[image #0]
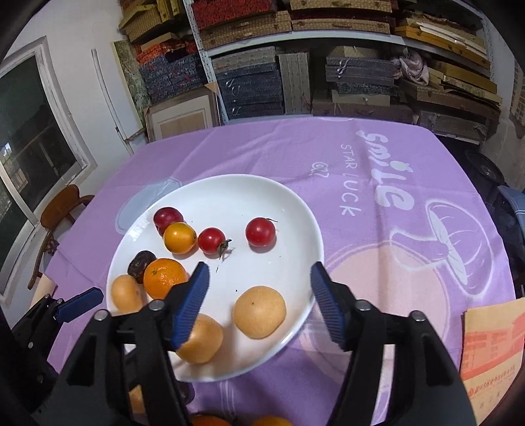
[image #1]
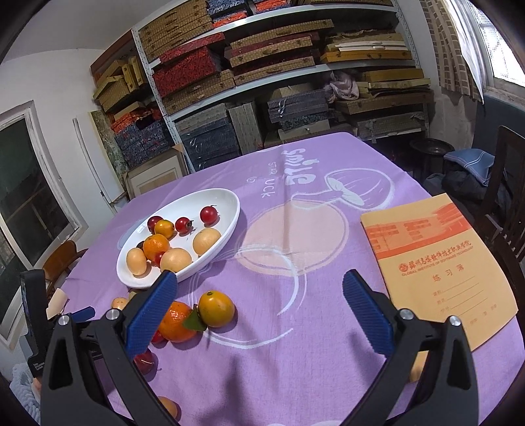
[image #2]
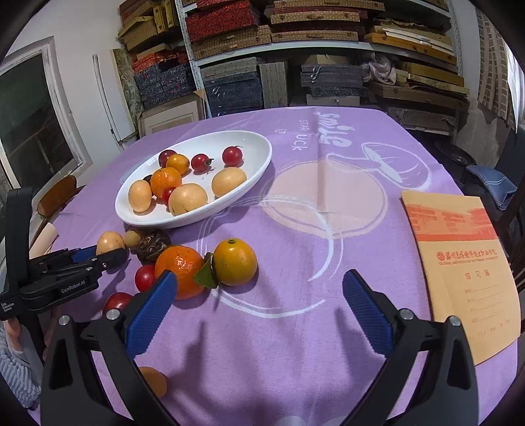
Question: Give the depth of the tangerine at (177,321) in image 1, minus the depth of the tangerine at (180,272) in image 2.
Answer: 0.024 m

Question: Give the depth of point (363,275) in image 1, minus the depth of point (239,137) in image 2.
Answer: -0.164 m

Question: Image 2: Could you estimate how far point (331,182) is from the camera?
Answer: 0.251 m

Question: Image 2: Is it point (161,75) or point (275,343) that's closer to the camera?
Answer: point (275,343)

